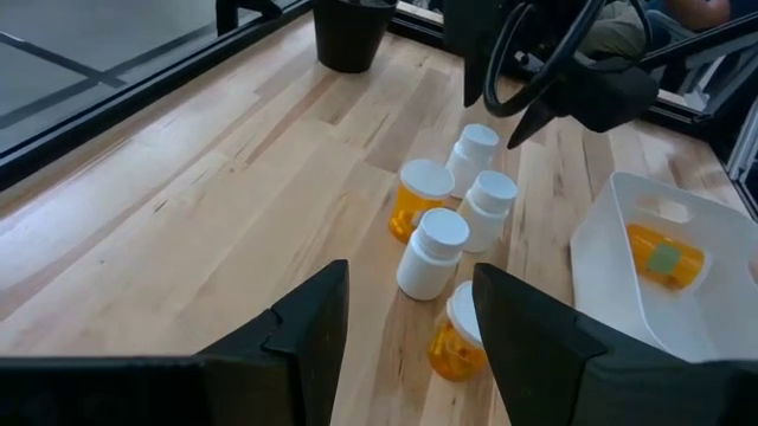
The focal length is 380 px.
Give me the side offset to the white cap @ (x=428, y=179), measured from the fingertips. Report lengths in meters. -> right: 0.027 meters
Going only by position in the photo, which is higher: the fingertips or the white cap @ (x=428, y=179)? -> the white cap @ (x=428, y=179)
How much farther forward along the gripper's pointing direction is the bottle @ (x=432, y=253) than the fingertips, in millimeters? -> 153 millimeters
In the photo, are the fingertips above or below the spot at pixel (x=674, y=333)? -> above
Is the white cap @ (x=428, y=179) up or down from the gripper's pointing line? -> down
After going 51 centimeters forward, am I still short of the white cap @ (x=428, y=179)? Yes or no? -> no
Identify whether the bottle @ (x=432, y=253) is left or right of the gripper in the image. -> right
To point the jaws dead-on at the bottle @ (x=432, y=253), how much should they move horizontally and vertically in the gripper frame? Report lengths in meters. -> right: 0.026 meters, down: 0.064 meters
